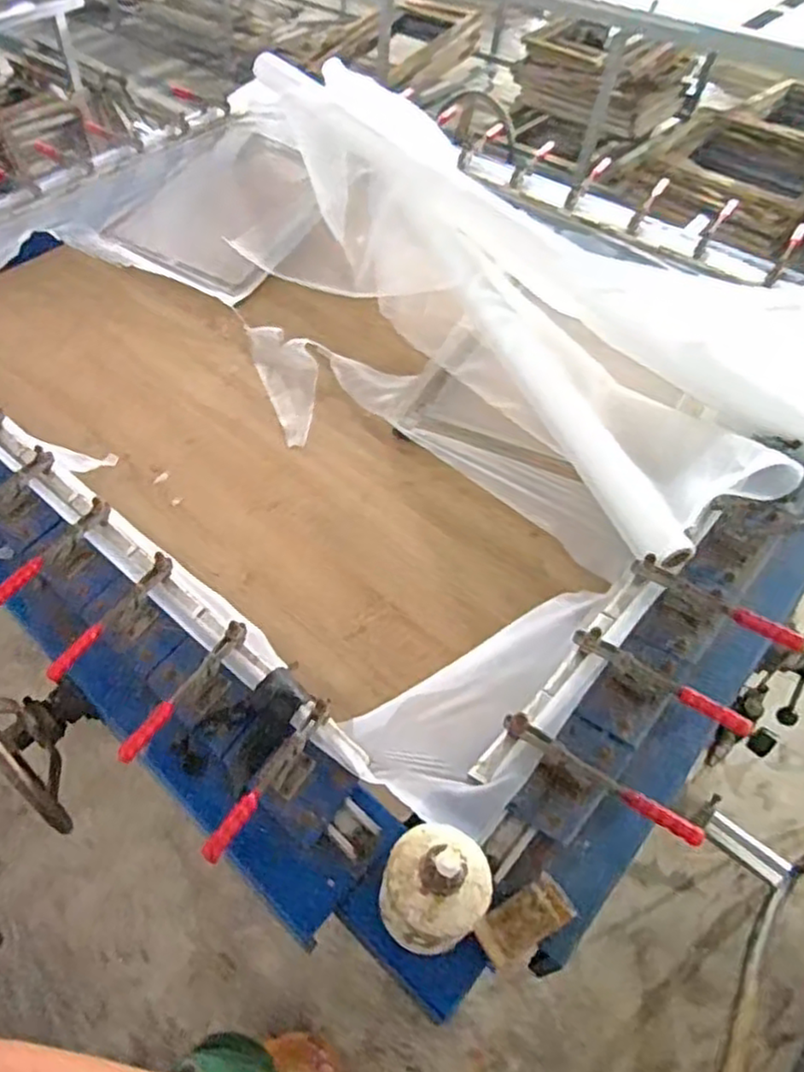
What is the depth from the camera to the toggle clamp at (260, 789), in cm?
78.1
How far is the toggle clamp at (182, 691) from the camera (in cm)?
84.5
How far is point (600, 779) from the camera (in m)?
0.748
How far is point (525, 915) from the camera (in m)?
0.720
